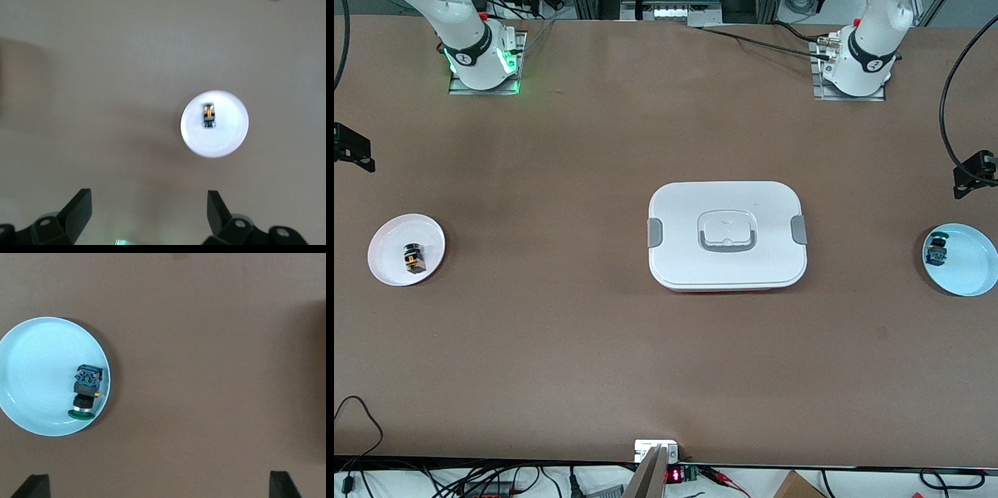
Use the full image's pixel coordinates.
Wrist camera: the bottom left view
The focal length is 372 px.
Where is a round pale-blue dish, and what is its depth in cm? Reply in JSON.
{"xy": [29, 392], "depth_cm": 57.8}
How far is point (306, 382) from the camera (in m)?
0.559
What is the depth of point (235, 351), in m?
0.558
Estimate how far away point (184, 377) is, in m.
0.566
